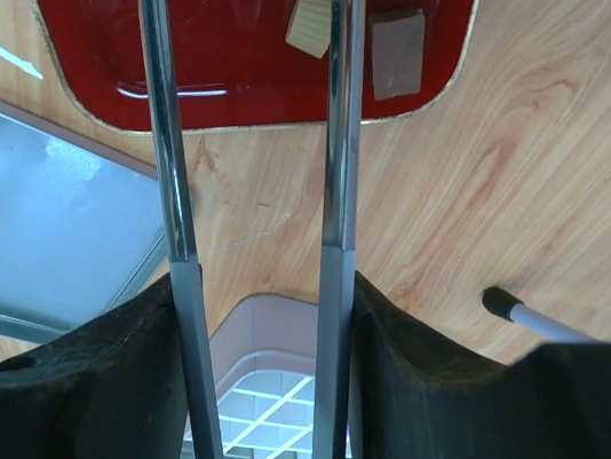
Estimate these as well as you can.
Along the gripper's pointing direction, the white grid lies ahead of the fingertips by 4.0 centimetres.
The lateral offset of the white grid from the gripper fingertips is 0.9 centimetres to the left.
